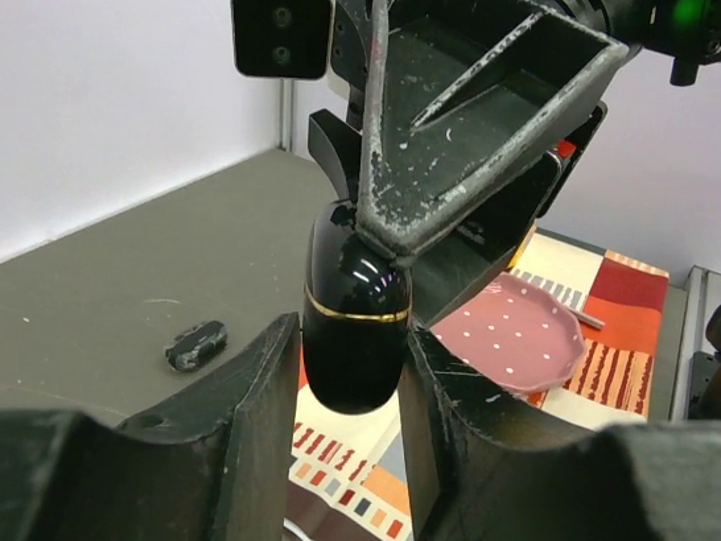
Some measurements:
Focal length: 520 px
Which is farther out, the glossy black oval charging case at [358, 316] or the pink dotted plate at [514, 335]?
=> The pink dotted plate.
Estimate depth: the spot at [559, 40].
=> About 0.127 meters.
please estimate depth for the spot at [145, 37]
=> About 0.683 meters.
